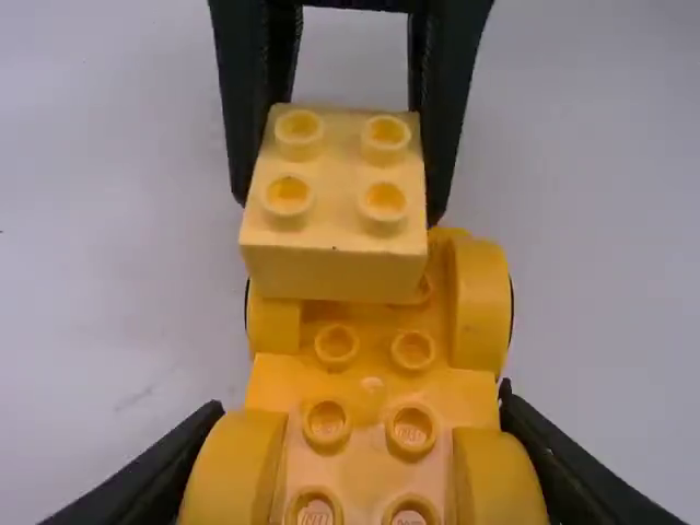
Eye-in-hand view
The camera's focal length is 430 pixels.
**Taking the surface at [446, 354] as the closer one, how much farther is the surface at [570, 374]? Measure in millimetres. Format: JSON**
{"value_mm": 23}

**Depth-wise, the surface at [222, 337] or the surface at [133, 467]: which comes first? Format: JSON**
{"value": "surface at [133, 467]"}

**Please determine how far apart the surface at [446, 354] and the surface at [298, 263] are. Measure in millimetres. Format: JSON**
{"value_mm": 37}

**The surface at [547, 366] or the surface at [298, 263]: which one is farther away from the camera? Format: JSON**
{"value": "surface at [547, 366]"}

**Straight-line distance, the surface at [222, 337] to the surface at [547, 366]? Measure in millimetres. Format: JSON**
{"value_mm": 89}

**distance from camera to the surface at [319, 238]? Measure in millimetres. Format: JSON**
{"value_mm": 71}

